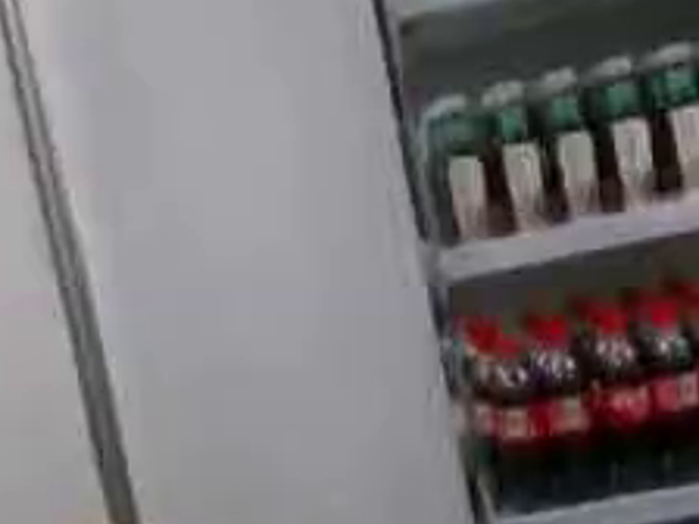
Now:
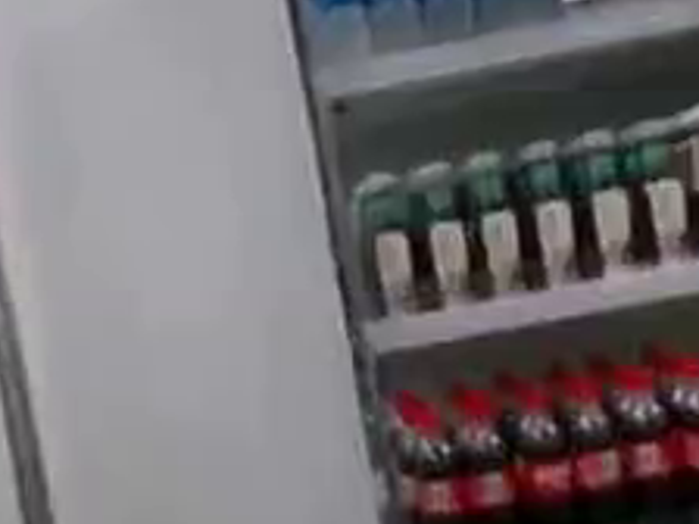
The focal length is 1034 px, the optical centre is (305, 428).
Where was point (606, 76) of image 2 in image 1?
out of view
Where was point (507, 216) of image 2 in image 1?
[582, 136]
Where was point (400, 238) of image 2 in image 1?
[474, 161]
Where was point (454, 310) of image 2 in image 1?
[528, 234]
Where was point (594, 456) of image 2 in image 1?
[673, 380]
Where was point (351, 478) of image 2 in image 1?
[424, 411]
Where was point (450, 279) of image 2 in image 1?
[525, 202]
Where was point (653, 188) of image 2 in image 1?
out of view
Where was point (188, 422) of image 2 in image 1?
[257, 356]
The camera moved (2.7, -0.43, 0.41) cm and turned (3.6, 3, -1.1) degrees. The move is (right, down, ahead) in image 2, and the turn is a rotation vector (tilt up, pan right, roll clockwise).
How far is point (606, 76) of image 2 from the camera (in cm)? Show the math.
Same point in image 1: out of view, so can't triangulate
Estimated depth ≈ 149.2 cm
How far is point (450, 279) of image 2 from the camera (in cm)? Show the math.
Same point in image 1: (525, 202)
Lens distortion: small
Without the rotation = (525, 202) rotated by (-3.6, -3, 1.1) degrees = (470, 275)
Shift in x = 470 - 450 = 20 px
Pixels from centre = 470 - 305 = 165 px
Depth = (focal length × move right - pixels from centre × move ahead) / shift = (1034 × 2.7 - 165 × 0.41) / 20 = (2791.8 - 67.65) / 20 = 2724.15 / 20 = 136.2 cm
